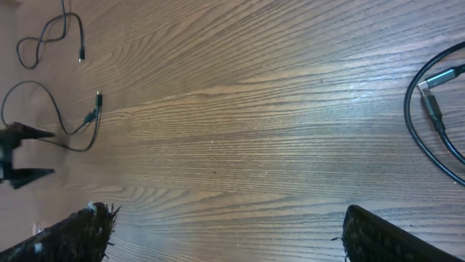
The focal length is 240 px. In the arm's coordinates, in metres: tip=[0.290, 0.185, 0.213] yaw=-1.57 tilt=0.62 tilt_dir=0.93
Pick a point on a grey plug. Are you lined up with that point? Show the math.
Grey plug: at (431, 108)
Where the gripper would land if lowered straight down: (321, 147)
Offset right in the image ≈ 0.100 m
Offset up in the image ≈ 0.047 m
Image right, in the arm's axes = (cos(yaw), sin(yaw)) = (cos(-1.57), sin(-1.57)) = (0.001, -1.000)
Image up, in the arm's axes = (-sin(yaw), cos(yaw)) = (1.000, 0.001)
Move = offset right × image right + offset up × image up = 0.100 × (0.001, -1.000) + 0.047 × (1.000, 0.001) = (0.047, -0.100) m
Goal = tip + move = (0.290, 0.185) + (0.047, -0.100) = (0.337, 0.085) m
Length of the move = √(0.047² + (-0.100)²) = 0.110 m
Lined up (within 0.02 m)? 0.110 ≥ 0.02, so no
